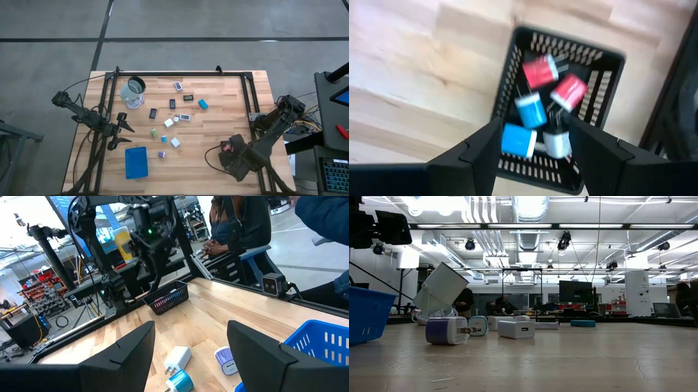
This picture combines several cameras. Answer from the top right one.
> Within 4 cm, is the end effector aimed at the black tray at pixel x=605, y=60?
no
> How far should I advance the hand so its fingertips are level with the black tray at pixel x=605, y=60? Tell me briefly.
Roughly 9.7 cm.
